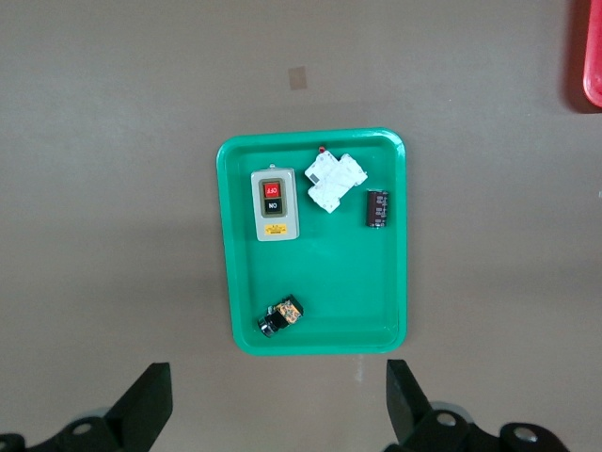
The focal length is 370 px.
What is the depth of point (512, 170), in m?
0.518
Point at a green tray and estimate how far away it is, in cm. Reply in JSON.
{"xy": [343, 268], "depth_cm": 55.8}
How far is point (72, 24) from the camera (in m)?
0.512
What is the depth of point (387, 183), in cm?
52.6
